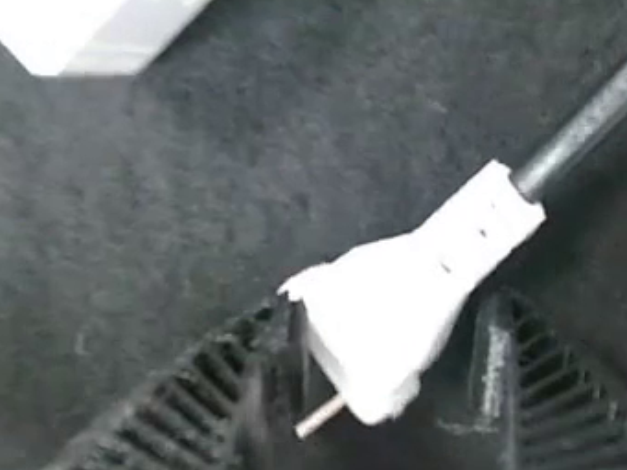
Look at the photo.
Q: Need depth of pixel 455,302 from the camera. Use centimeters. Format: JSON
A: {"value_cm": 11.1}
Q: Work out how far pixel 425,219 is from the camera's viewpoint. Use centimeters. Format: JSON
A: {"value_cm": 11.9}
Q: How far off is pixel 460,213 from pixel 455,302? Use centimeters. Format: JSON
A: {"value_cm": 1.2}
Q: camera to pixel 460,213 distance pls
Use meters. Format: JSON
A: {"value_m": 0.110}
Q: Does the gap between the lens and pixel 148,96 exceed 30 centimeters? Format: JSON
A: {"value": false}
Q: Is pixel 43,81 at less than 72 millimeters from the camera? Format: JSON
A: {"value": false}
